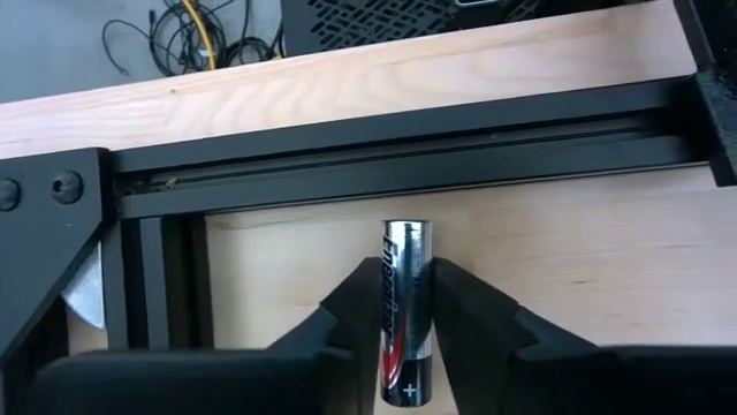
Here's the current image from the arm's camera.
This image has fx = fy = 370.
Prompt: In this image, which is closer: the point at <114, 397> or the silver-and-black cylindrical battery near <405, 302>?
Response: The point at <114, 397>.

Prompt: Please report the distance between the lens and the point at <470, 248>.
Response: 90 mm.

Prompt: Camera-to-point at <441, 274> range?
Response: 91 mm.

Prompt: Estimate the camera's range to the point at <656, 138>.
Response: 79 mm.

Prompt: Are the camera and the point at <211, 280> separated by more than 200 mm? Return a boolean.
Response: False

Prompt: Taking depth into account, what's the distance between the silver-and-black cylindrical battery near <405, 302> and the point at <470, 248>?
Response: 20 mm.

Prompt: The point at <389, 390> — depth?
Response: 90 mm.

